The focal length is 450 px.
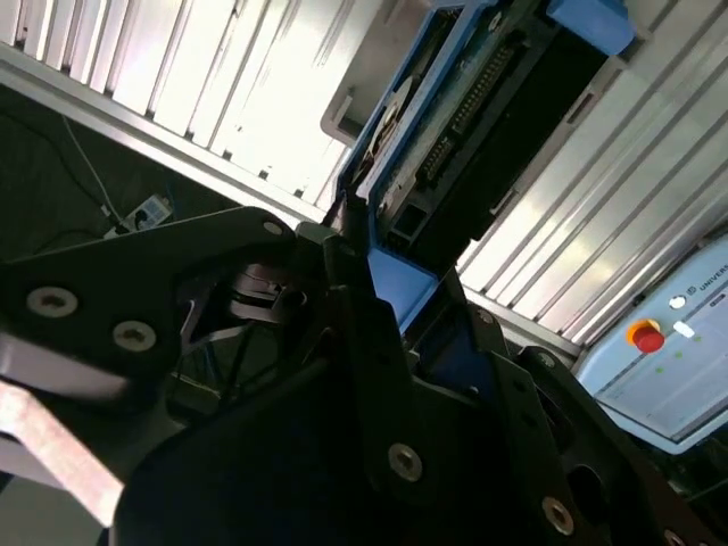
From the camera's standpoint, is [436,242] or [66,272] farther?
[436,242]

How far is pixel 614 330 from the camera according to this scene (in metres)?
0.52

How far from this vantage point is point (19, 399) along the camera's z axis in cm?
6.1

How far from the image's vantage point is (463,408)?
89mm

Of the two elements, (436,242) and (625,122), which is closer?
(436,242)

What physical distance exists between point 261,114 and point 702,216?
47.2 cm

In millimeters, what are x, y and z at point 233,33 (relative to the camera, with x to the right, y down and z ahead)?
(-113, -210, 395)

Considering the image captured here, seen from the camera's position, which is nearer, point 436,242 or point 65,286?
point 65,286

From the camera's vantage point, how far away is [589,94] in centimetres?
39.2

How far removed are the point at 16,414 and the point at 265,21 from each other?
0.41m

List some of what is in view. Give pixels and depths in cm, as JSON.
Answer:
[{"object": "disk", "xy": [478, 107], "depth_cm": 10.4}]

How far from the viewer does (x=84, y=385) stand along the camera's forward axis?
0.198 ft

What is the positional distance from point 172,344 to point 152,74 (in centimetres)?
42.6

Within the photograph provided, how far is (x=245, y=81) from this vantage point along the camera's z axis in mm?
415

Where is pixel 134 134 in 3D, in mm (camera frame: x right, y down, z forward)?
(-223, -134, 439)

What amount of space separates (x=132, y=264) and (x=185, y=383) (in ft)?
5.40

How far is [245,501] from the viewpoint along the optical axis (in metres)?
0.06

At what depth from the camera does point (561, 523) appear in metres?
0.07
